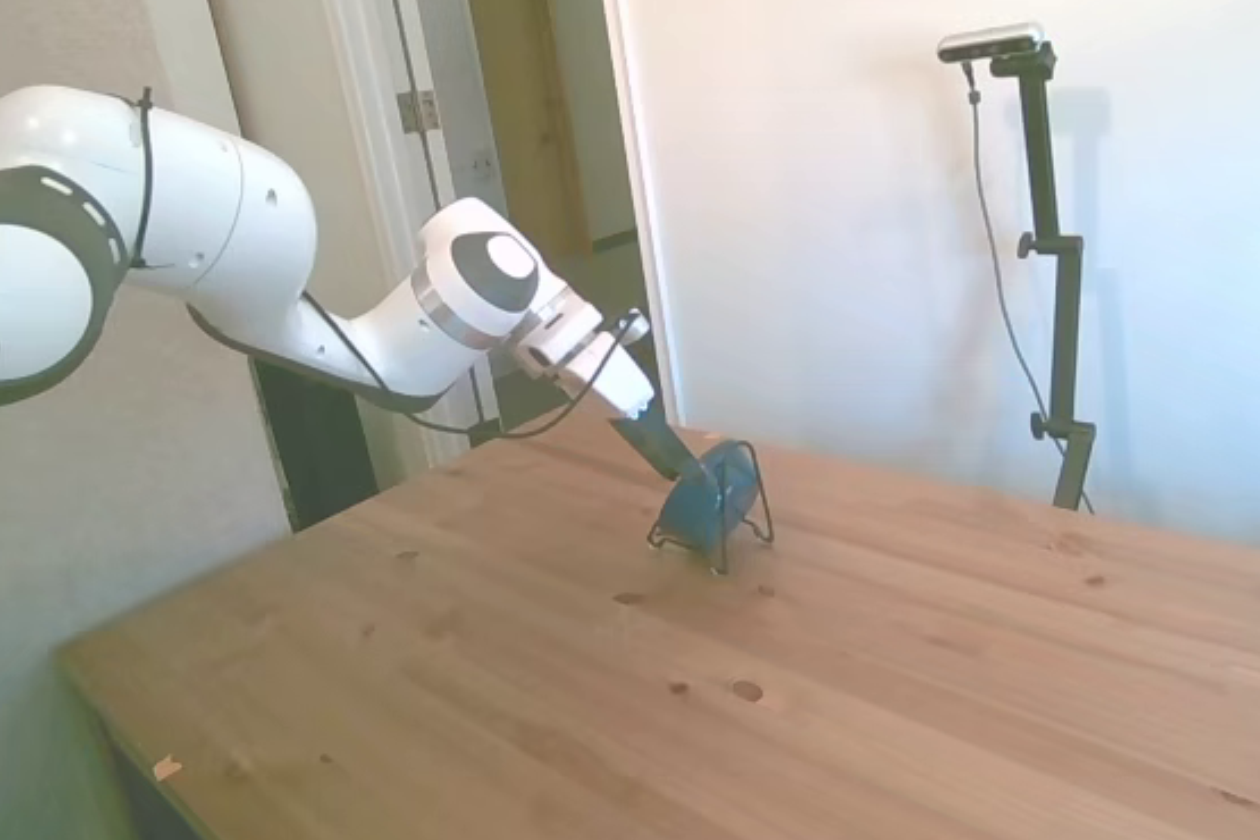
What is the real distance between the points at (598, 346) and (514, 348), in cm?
10.2
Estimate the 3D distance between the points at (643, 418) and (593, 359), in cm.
8.2
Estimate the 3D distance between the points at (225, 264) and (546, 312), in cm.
32.8
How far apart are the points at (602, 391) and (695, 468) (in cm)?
13.4
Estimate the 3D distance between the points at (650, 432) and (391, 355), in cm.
24.2
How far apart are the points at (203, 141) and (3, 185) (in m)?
0.134
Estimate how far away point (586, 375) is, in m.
0.789
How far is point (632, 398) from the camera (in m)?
0.794
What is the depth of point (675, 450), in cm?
84.8
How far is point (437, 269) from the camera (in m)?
0.746
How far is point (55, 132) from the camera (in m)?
0.468
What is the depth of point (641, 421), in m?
0.834
